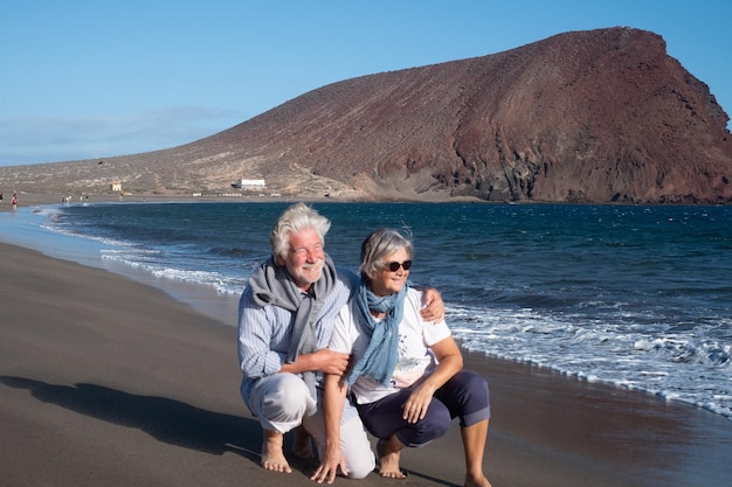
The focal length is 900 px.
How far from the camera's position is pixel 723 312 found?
11.7 meters

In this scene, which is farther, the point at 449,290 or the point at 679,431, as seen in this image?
the point at 449,290

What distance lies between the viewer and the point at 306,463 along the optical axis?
13.9 feet

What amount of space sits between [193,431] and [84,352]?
2180 millimetres

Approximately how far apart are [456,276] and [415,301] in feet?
42.4

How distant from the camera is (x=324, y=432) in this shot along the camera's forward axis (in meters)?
4.05

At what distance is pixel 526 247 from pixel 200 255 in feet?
37.6

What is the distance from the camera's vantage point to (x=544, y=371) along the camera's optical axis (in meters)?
7.09

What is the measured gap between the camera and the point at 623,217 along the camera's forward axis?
69250 mm

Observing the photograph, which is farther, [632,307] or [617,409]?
[632,307]

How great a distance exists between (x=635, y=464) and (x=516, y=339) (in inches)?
167

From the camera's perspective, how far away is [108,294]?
10.5 metres

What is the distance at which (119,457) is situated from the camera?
401 centimetres

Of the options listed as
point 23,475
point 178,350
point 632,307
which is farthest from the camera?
point 632,307

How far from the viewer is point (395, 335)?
153 inches

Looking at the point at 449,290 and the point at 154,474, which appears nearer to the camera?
the point at 154,474

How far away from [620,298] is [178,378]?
9.04m

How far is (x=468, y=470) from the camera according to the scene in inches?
155

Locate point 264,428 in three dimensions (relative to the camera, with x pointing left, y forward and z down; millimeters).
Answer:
(456, 4047, 833)

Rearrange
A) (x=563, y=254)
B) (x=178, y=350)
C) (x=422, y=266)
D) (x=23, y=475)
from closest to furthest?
(x=23, y=475) < (x=178, y=350) < (x=422, y=266) < (x=563, y=254)

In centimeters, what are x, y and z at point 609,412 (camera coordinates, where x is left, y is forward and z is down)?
(-156, 575, 109)

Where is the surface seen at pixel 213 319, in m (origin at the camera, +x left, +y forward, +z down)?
(1.58, 9.27, 0.78)

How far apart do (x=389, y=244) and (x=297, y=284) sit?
1.54 ft
